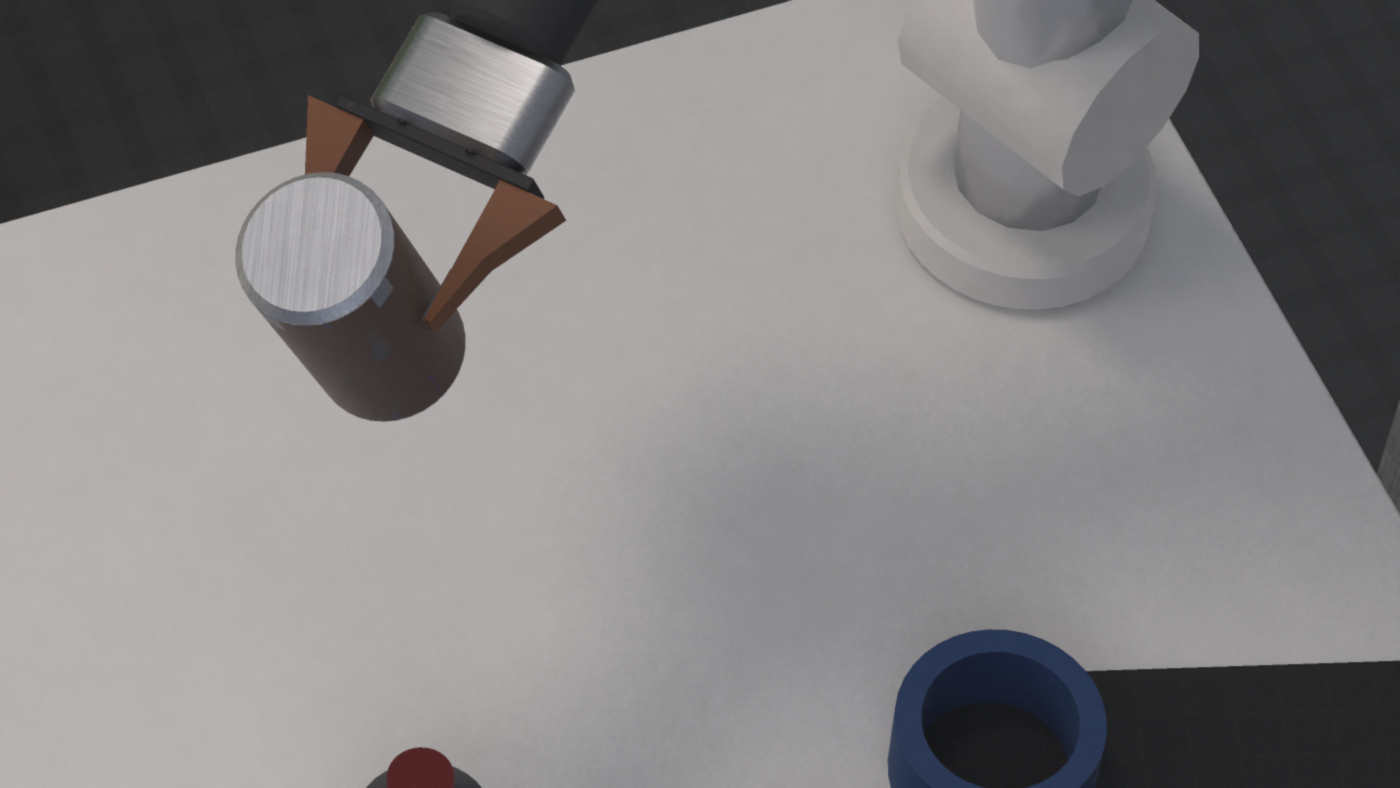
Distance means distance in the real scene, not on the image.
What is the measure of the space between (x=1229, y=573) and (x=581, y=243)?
0.386 meters

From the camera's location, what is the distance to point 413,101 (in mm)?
1647

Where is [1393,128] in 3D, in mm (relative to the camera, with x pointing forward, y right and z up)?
(3229, 566, 217)

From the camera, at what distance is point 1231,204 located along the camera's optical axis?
10.431 ft

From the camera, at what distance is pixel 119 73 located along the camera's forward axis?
10.567ft

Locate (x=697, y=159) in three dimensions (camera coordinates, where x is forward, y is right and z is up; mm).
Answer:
(2136, -1, 127)

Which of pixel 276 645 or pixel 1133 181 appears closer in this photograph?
pixel 276 645

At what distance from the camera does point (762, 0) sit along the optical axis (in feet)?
10.782

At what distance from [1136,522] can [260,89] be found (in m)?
1.373

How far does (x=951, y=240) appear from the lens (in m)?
2.066

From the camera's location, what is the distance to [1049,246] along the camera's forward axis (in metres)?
2.066

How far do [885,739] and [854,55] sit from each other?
43.3 cm

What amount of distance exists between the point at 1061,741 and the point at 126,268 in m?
0.554

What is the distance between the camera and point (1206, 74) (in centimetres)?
325.6

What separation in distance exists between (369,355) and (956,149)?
0.555 m

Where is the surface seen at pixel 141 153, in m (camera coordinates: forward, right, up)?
(3.175, -0.448, 0.193)

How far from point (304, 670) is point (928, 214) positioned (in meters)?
0.411

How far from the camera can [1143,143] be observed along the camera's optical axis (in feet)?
6.660

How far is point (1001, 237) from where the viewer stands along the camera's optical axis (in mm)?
2068

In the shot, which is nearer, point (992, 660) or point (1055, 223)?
point (992, 660)
